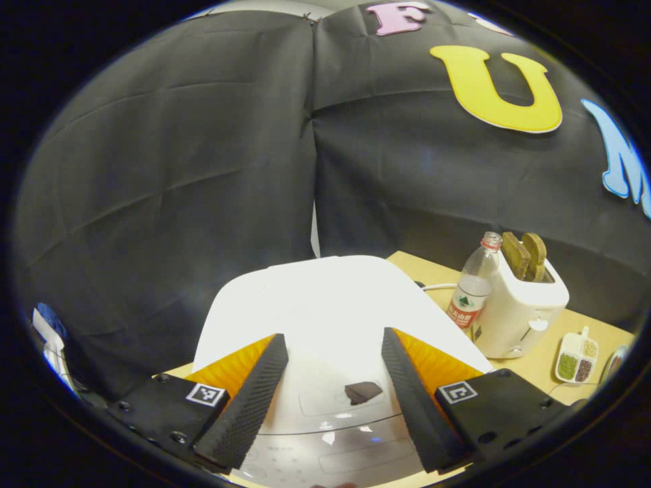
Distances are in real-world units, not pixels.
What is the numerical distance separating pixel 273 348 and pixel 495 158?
18.36 inches

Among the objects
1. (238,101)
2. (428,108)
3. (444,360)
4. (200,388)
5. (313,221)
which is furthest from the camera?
(313,221)

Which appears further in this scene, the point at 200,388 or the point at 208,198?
the point at 208,198

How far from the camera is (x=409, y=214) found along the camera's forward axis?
477 millimetres

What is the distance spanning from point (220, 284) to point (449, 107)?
727mm

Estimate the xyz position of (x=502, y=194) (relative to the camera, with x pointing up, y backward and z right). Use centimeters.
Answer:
(11.2, -30.3, 33.7)

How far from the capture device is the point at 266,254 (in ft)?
1.909

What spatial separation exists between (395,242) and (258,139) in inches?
18.15

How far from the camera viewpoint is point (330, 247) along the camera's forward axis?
716 mm

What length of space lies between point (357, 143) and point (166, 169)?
0.468 m

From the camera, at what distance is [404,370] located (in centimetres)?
9.0

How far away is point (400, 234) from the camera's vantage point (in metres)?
0.517

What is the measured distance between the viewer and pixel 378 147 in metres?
0.452

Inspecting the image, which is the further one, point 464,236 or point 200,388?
point 464,236

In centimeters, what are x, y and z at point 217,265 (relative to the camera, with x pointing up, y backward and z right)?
(-6.2, -51.6, -28.4)

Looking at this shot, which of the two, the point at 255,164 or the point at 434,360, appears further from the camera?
the point at 255,164

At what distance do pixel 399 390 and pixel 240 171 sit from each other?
54.4 centimetres

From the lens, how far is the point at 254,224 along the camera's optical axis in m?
0.538

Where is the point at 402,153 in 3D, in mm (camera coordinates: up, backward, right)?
(229, -421, 169)

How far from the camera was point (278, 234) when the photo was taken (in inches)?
22.87

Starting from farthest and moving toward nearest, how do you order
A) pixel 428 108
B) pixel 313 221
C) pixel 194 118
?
pixel 313 221
pixel 194 118
pixel 428 108

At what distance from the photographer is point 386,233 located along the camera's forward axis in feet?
1.794

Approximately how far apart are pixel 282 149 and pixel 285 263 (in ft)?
1.181
